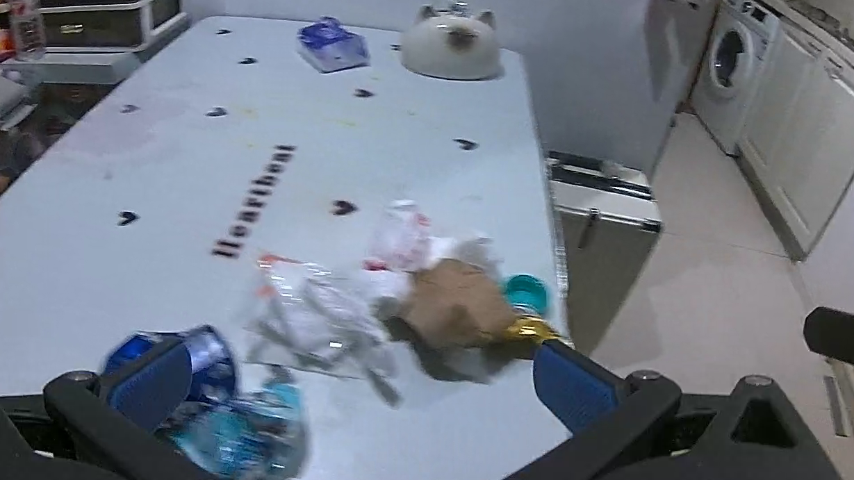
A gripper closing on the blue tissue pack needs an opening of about 0.117 meters.
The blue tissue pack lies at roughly 0.850 meters from the camera.
